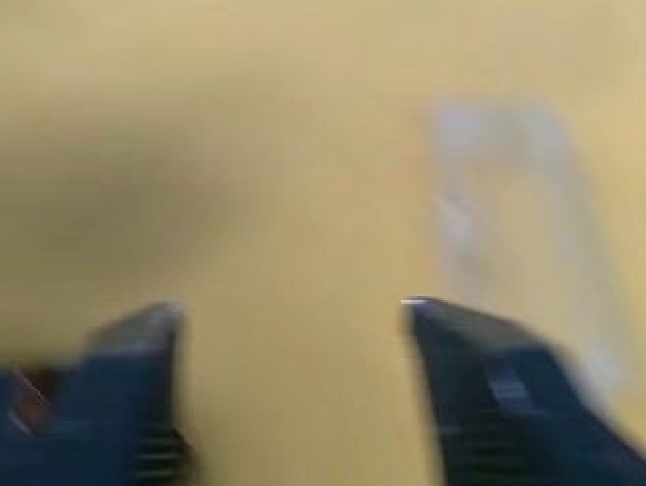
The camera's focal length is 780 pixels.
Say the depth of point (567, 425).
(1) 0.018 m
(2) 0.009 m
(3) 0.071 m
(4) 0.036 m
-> 3
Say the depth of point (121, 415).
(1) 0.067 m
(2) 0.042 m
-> 1
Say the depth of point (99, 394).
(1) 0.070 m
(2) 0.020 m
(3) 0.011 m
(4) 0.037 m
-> 1
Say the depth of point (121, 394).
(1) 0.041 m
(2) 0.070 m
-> 2
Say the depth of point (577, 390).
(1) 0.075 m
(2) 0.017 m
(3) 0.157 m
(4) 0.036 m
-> 1
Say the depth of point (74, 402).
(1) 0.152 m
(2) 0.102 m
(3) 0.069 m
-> 3
